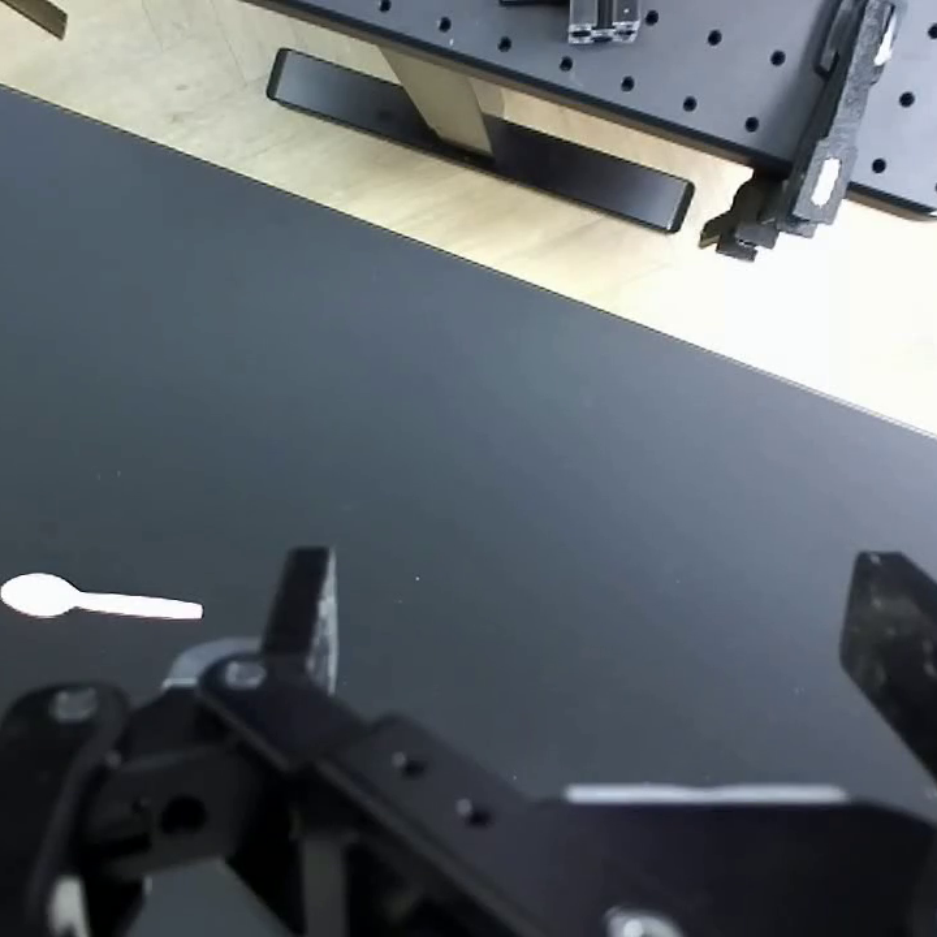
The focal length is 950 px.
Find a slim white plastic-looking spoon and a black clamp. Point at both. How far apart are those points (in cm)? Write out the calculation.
Slim white plastic-looking spoon: pixel (39, 594), depth: about 70.6 cm
Black clamp: pixel (780, 206), depth: about 56.5 cm
Gap in the image plane: about 55.2 cm
Depth gap = 70.6 - 56.5 = 14.1 cm
Distance = sqrt(gap in the image plane^2 + depth gap^2) = sqrt(55.2^2 + 14.1^2) = 57.0 cm
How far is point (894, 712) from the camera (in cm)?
14.5
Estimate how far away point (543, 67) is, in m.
0.596
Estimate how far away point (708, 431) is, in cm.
62.4
